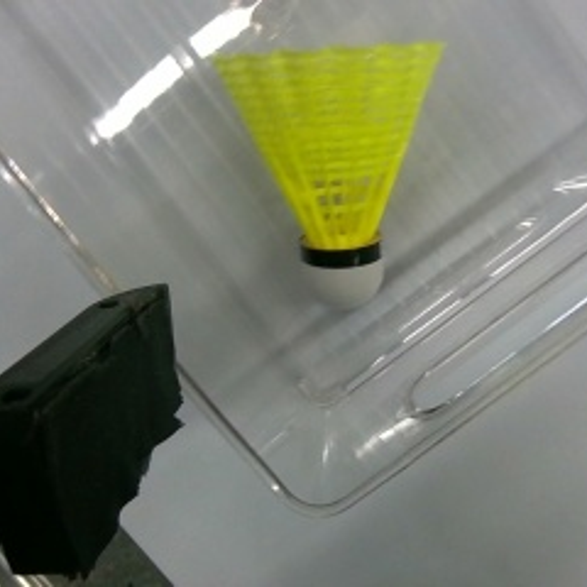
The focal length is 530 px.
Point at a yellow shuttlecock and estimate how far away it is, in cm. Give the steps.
Location: (326, 101)
Opposite edges: (328, 50), (342, 306)
Apparent span = √((342 − 328)² + (306 − 50)²) = 256 px
Actual span ≈ 7.5 cm
Distance from the camera = focal length × actual span ÷ apparent span = 530 × 7.5 ÷ 256 = 15.5 cm
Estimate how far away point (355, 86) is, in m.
0.151
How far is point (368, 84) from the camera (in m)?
0.151
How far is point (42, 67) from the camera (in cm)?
17.6
